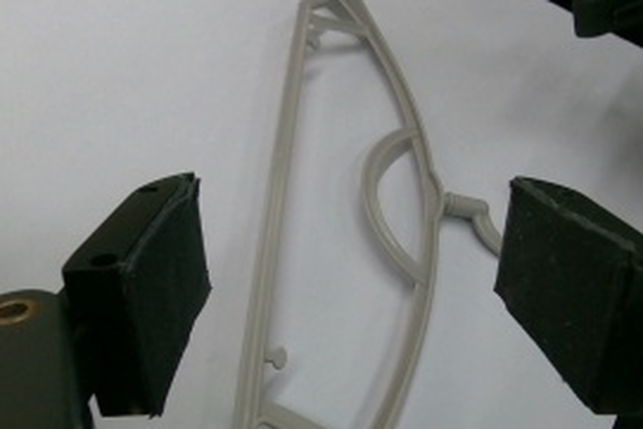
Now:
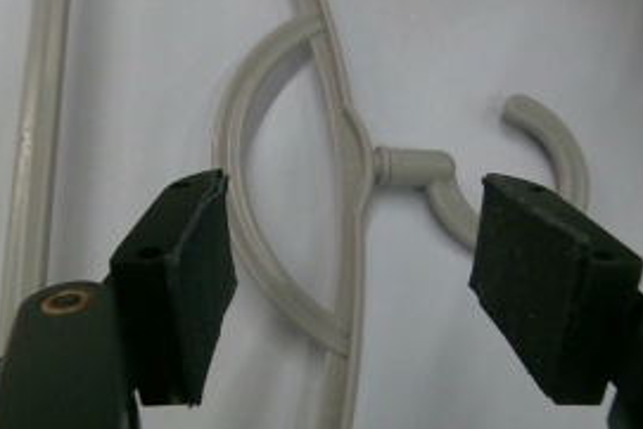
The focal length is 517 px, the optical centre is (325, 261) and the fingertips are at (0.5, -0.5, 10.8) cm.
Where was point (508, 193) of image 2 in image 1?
[539, 197]
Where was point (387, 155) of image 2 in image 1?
[452, 197]
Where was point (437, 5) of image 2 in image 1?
[482, 132]
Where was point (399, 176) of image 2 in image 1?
[458, 209]
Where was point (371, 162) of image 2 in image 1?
[443, 198]
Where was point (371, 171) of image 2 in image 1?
[443, 203]
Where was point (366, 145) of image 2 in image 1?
[441, 190]
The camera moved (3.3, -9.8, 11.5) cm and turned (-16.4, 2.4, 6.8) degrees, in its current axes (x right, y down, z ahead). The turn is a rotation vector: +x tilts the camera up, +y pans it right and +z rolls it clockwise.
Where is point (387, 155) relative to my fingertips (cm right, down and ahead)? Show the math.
Same point in image 1: (452, 197)
Lens distortion: small
Corrected for the turn = (452, 197) rotated by (16.4, -2.4, -6.8) degrees = (421, 23)
Shift in y = 23 - 155 = -132 px
Pixels from centre = 23 - 261 = -238 px
Depth = (focal length × move down - pixels from centre × move ahead) / shift = (517 × (-9.8) - (-238) × 11.5) / (-132) = (-5066.6 - (-2737)) / (-132) = -2329.6 / (-132) = 17.6 cm
Right of the camera = (x - centre x) × depth / focal length = (387 - 325) × 17.6 / 517 = 2.1 cm
Down from the camera = (y - centre y) × depth / focal length = (155 - 261) × 17.6 / 517 = -3.6 cm
Offset = (right, down, depth) - fingertips = (2.1, -3.6, 17.6) - (0.5, -0.5, 10.8) = (1.6, -3.1, 6.8) cm
Is that point where the fingertips would close? no
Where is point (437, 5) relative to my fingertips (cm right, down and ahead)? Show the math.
Same point in image 1: (482, 132)
Lens distortion: small
Corrected for the turn = (482, 132) rotated by (16.4, -2.4, -6.8) degrees = (450, -59)
Shift in y = -59 - 5 = -64 px
Pixels from centre = -59 - 261 = -320 px
Depth = (focal length × move down - pixels from centre × move ahead) / shift = (517 × (-9.8) - (-320) × 11.5) / (-64) = (-5066.6 - (-3680)) / (-64) = -1386.6 / (-64) = 21.7 cm
Right of the camera = (x - centre x) × depth / focal length = (437 - 325) × 21.7 / 517 = 4.7 cm
Down from the camera = (y - centre y) × depth / focal length = (5 - 261) × 21.7 / 517 = -10.7 cm
Offset = (right, down, depth) - fingertips = (4.7, -10.7, 21.7) - (0.5, -0.5, 10.8) = (4.2, -10.2, 10.9) cm
Is that point where the fingertips would close? no
